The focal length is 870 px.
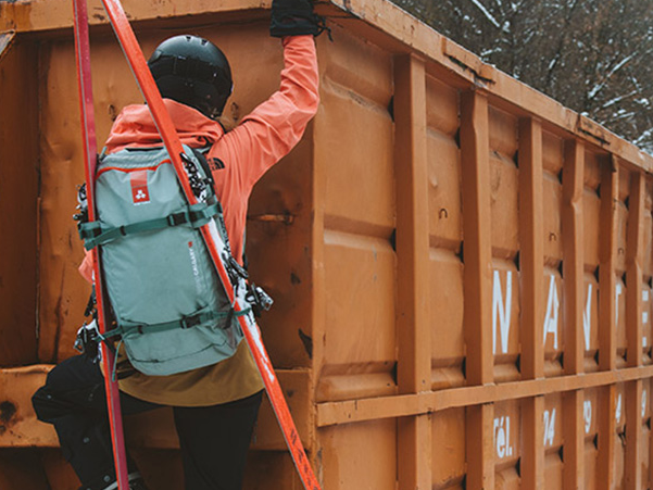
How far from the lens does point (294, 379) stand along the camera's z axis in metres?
2.58

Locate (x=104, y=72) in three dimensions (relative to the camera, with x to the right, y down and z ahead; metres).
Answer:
(-0.73, -0.57, 2.87)

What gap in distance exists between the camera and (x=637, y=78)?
18364 mm

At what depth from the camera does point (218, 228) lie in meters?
2.20

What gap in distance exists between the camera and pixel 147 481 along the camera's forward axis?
8.99 ft

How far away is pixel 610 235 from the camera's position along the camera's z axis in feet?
16.6

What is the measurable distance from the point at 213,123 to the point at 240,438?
880mm

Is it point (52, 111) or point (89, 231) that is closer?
point (89, 231)

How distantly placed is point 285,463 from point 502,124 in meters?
2.05

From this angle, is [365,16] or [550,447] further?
[550,447]

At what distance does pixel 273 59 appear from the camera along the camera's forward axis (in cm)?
270

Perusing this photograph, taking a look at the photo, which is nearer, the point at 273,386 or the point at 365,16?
the point at 273,386

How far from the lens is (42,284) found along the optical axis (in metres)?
2.92

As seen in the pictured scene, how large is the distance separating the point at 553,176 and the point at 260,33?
7.62 feet

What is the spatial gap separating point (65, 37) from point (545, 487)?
10.0 ft

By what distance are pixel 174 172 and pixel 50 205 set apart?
94 centimetres

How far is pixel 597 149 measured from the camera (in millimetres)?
4880

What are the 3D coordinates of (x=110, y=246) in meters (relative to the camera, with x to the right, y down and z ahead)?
(-0.54, 0.00, 2.16)

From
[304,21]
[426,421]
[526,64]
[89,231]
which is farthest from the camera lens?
[526,64]

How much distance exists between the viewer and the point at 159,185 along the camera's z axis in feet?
7.00

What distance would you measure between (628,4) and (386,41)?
16.6 metres

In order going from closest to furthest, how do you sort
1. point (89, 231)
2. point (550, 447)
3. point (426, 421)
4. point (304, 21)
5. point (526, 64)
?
1. point (89, 231)
2. point (304, 21)
3. point (426, 421)
4. point (550, 447)
5. point (526, 64)

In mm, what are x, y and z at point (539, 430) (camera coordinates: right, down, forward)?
(990, 863, 4036)
